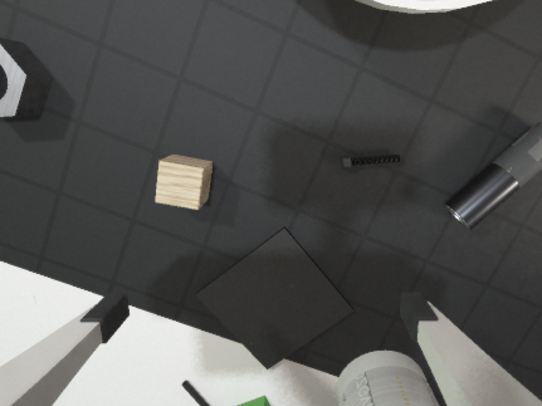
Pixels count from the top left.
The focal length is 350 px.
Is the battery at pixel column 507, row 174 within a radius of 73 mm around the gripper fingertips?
no
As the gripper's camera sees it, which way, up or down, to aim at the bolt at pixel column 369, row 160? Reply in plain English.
In image space, the end effector points at the bolt at pixel column 369, row 160 after moving up.
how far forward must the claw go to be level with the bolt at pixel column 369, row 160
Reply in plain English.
The fingertips would draw even with the bolt at pixel column 369, row 160 after a forward move of 78 mm.
